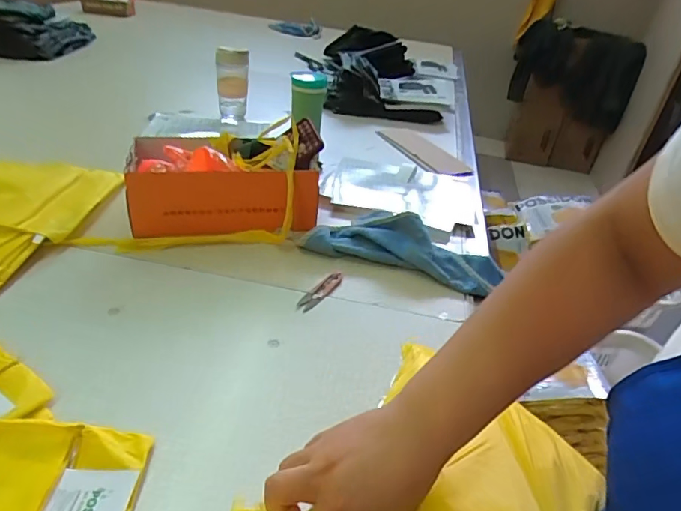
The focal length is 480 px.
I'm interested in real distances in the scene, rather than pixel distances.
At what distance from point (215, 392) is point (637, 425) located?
1.432ft

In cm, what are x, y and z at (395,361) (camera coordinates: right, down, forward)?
(7.2, 13.7, 62.3)

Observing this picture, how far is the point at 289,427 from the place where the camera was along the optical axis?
0.522 m

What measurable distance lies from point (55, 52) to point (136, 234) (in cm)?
120.4

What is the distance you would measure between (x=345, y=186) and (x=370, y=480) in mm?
888

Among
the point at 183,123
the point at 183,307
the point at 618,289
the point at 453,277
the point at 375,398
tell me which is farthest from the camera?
the point at 183,123

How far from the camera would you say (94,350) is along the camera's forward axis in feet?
1.872

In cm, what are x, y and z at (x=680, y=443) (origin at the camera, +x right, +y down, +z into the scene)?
(12.8, 7.1, 18.1)

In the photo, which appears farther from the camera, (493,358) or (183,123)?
(183,123)

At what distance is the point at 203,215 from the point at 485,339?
569 mm

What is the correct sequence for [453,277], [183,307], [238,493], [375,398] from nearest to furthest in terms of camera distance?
[238,493] → [375,398] → [183,307] → [453,277]

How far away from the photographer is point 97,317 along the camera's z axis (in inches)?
24.19

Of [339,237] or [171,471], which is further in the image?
[339,237]

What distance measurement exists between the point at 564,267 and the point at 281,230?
52.5cm

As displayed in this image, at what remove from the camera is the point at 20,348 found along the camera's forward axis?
1.832 feet

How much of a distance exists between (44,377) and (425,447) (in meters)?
0.440

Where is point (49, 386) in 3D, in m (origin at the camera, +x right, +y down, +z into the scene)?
(-0.314, 0.142, 0.521)

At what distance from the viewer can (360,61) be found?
5.706 feet

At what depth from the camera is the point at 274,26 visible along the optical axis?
2.569 meters

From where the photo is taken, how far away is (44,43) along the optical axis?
154.5 centimetres

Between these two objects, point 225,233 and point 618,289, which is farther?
point 225,233

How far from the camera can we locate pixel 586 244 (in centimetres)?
35.4

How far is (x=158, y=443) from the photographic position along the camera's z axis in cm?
47.9
